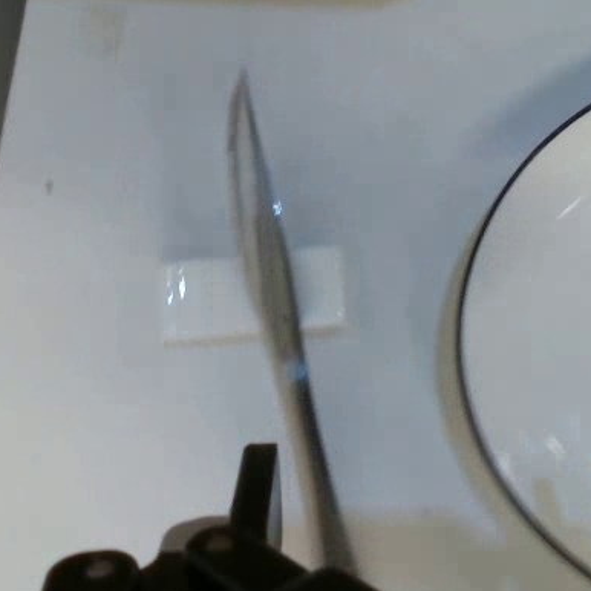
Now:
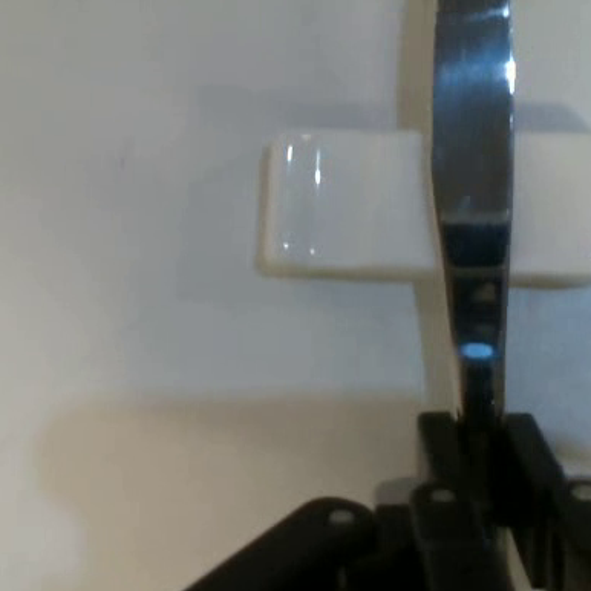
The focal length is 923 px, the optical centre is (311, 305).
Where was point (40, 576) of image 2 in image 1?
[60, 546]
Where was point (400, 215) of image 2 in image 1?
[235, 304]
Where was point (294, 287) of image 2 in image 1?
[188, 354]
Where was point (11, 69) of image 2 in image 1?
[14, 248]
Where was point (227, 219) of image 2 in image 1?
[145, 319]
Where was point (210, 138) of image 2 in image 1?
[131, 272]
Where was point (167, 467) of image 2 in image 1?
[126, 471]
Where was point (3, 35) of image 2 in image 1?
[8, 229]
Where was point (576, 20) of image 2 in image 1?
[329, 177]
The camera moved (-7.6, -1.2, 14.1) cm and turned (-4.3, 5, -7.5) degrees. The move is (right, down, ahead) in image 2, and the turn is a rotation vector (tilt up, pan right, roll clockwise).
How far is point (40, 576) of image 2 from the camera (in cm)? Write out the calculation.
In image 1: (60, 546)
Lens distortion: small
Without the rotation = (60, 546) rotated by (4.3, -5, 7.5) degrees = (-50, 439)
Disparity in y = 439 - 576 = -137 px
Pixels from centre = 439 - 305 = 134 px
Depth = (focal length * move down - pixels from centre * move ahead) / disparity = (923 * (-1.2) - 134 * 14.1) / (-137) = (-1107.6 - 1889.4) / (-137) = -2997 / (-137) = 21.9 cm
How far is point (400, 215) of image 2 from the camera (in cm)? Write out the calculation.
In image 1: (235, 304)
Lens distortion: small
Without the rotation = (235, 304) rotated by (4.3, -5, 7.5) degrees = (158, 219)
Disparity in x = 158 - 400 = -242 px
Pixels from centre = 158 - 311 = -153 px
Depth = (focal length * move right - pixels from centre * move ahead) / disparity = (923 * (-7.6) - (-153) * 14.1) / (-242) = (-7014.8 - (-2157.3)) / (-242) = -4857.5 / (-242) = 20.1 cm
